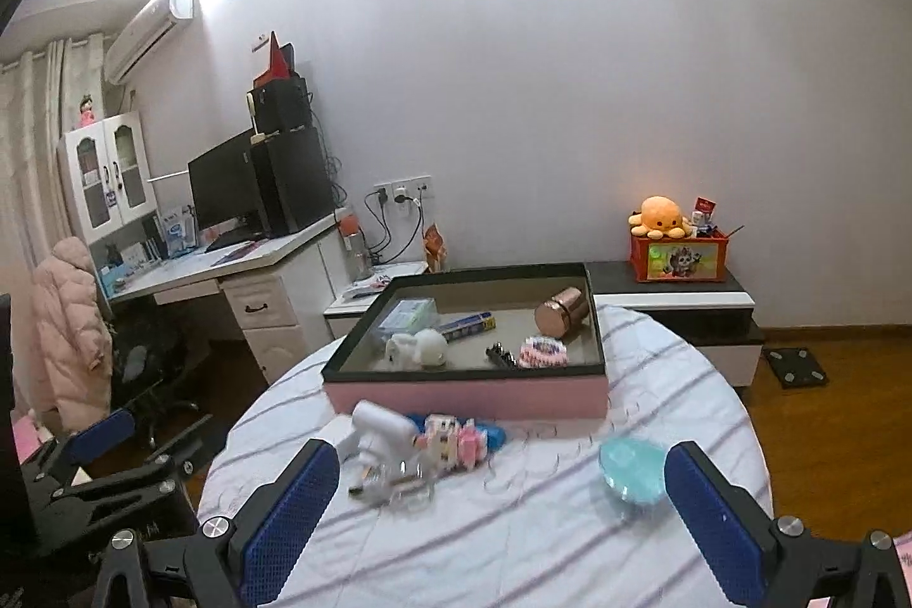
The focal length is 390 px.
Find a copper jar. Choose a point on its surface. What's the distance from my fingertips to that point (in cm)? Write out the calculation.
Where the fingertips would meet: pixel (502, 442), depth: about 12.9 cm
Copper jar: pixel (561, 310), depth: about 44.7 cm
Forward = object depth - fingertip depth = 44.7 - 12.9 = 31.8 cm
Right of the fingertips: about 7.0 cm
Down from the fingertips: about -6.4 cm
Distance = sqrt(forward^2 + right^2 + down^2) = sqrt(31.8^2 + 7.0^2 + (-6.4)^2) = 33.2 cm
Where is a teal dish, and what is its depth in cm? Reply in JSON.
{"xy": [631, 470], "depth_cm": 26.0}
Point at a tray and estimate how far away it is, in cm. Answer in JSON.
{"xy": [469, 398], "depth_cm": 35.7}
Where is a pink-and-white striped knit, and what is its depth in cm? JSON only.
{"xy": [543, 351], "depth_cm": 40.1}
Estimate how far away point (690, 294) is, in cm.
116.1
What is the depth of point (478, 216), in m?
1.46
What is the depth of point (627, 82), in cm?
110.4
